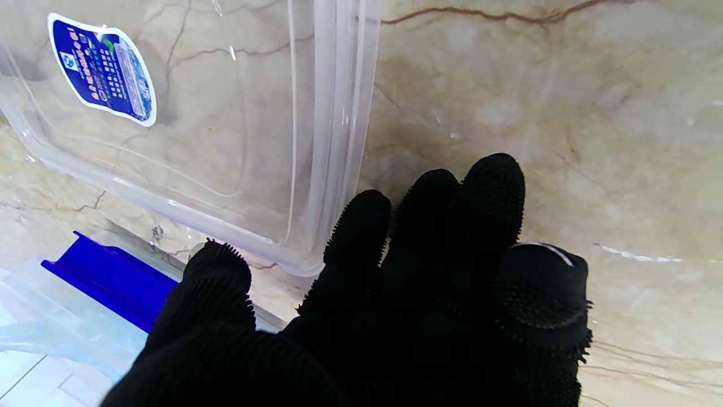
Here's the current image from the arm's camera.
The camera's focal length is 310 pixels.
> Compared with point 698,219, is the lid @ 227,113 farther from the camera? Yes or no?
Yes
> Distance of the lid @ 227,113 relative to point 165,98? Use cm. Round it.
3
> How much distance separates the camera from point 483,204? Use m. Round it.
0.08
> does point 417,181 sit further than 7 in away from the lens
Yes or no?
No
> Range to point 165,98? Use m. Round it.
0.13
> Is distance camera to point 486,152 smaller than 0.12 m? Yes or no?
Yes
